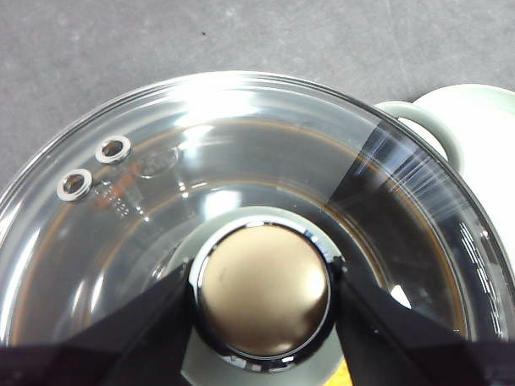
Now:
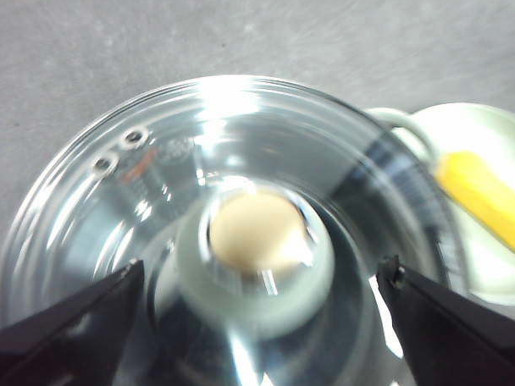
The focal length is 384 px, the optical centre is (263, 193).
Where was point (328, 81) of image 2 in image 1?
[319, 68]
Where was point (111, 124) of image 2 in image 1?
[78, 138]
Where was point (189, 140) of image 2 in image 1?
[173, 149]
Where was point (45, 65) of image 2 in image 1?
[5, 67]
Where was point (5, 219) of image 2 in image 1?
out of view
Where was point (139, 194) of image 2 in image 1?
[119, 215]
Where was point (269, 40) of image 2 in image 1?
[253, 26]
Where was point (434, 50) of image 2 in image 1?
[430, 28]
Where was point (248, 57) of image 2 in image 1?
[231, 45]
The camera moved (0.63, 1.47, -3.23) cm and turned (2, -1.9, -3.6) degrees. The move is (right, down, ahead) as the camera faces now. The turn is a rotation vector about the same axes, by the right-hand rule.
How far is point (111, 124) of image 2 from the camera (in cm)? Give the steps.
In image 1: (78, 138)
Lens distortion: small
With the camera's turn undone = (78, 138) rotated by (-2, 1.9, 3.6) degrees = (98, 141)
Parallax in y = 141 - 124 = 17 px
Pixels from centre = 141 - 193 = -52 px
Depth = (focal length * move down - pixels from centre * move ahead) / parallax = (384 * 1.47 - (-52) * (-3.23)) / 17 = (564.48 - 167.96) / 17 = 396.52 / 17 = 23.3 cm
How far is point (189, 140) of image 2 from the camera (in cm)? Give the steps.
In image 1: (173, 149)
Lens distortion: small
With the camera's turn undone = (173, 149) rotated by (-2, 1.9, 3.6) degrees = (189, 158)
Parallax in y = 158 - 140 = 18 px
Pixels from centre = 158 - 193 = -35 px
Depth = (focal length * move down - pixels from centre * move ahead) / parallax = (384 * 1.47 - (-35) * (-3.23)) / 18 = (564.48 - 113.05) / 18 = 451.43 / 18 = 25.1 cm
